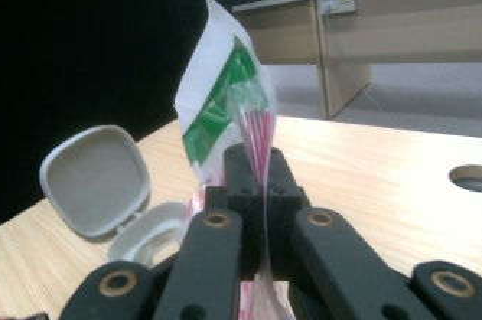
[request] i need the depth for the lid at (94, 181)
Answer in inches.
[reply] 9.3 in, roughly.
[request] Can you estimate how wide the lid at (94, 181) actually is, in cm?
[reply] Something like 7.4 cm.
